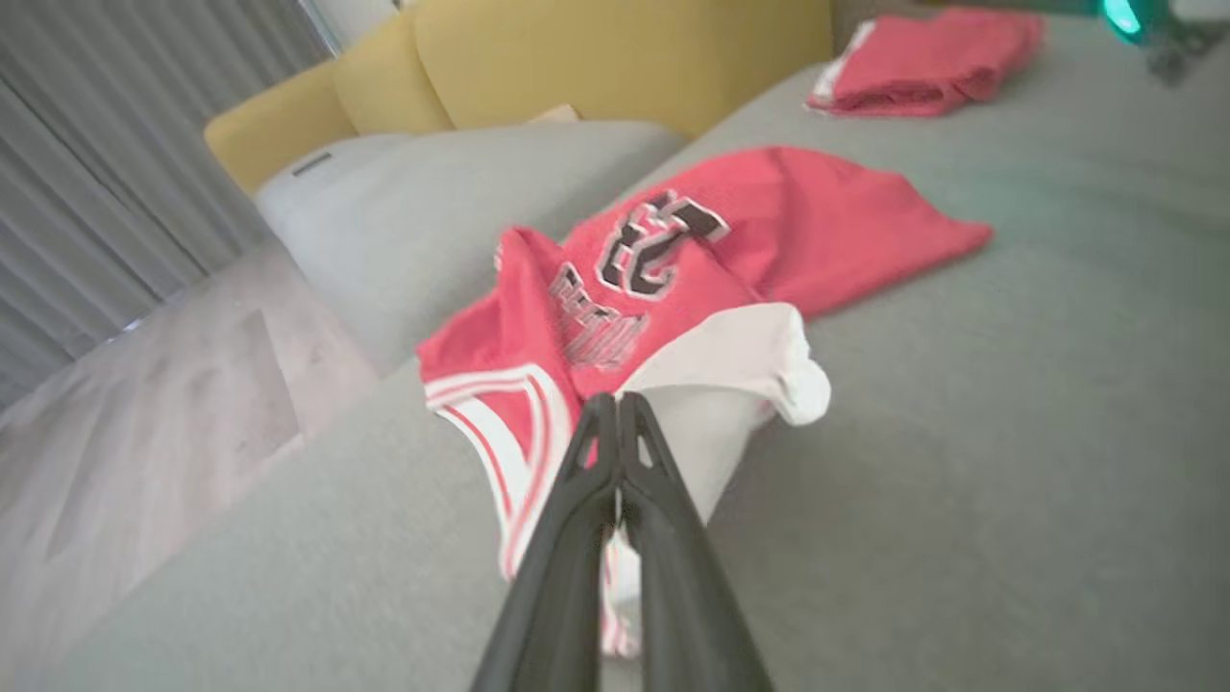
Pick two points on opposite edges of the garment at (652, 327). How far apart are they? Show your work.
Real size ≈ 31.9 cm
Opposite edges: (460, 430), (913, 189)
Size in the image = sqrt((913 - 460)^2 + (430 - 189)^2) = 513 px
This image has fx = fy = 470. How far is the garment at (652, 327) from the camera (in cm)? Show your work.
Distance from the camera = focal length * real size / size in the image = 470 * 31.9 / 513 = 29.2 cm
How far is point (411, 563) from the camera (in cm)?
23.3
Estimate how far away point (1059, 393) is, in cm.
19.1
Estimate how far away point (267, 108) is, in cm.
217.2
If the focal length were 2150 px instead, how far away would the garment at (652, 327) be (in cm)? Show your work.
Distance from the camera = focal length * real size / size in the image = 2150 * 31.9 / 513 = 133.7 cm
